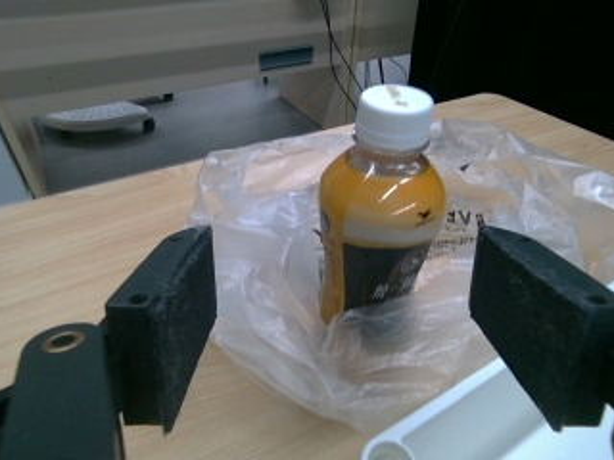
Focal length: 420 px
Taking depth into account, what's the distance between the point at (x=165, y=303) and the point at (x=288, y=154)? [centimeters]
~24.9 cm
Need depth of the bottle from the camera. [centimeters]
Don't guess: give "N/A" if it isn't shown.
~17.2 cm
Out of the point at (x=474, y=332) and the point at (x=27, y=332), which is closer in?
the point at (x=474, y=332)
